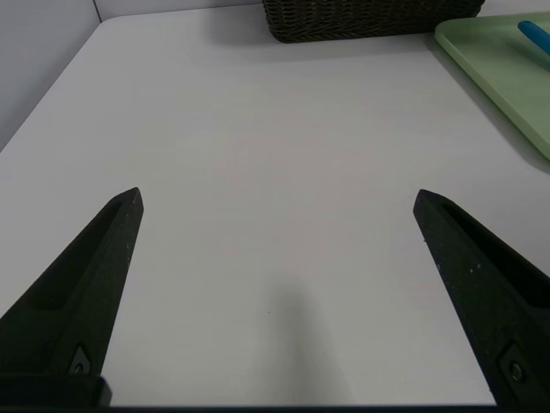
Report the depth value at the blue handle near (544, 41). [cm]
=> 37 centimetres or so.
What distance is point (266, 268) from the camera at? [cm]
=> About 22 centimetres from the camera.
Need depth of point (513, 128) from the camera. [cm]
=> Roughly 30 centimetres.
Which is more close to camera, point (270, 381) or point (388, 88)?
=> The closer one is point (270, 381).
